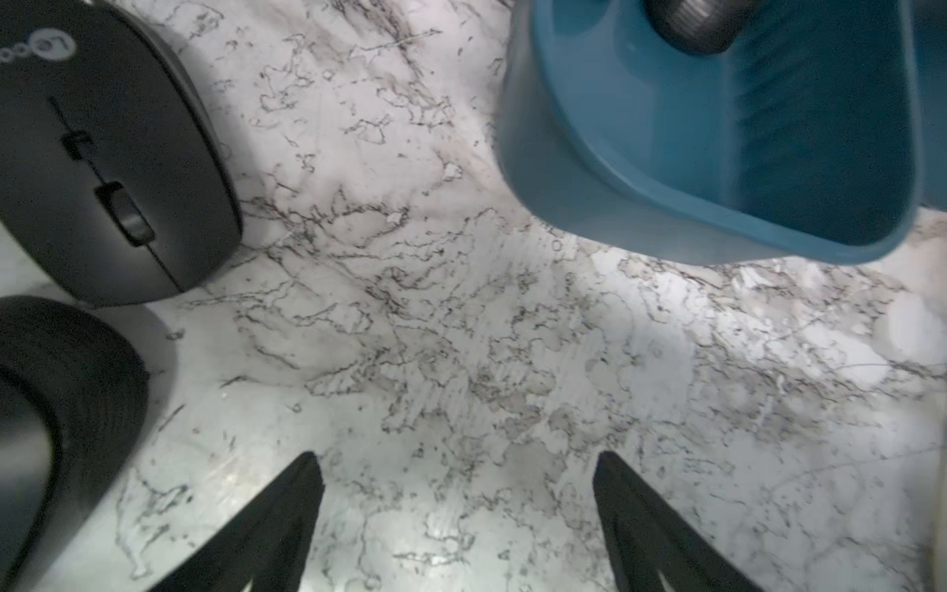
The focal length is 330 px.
The gripper lines up with the black mouse at x=120, y=206 by moving to the left.
The dark blue bin at x=747, y=153 is offset from the black mouse at x=120, y=206, in the camera's directions, by 26.6 cm to the right, 4.8 cm up and 8.4 cm forward.
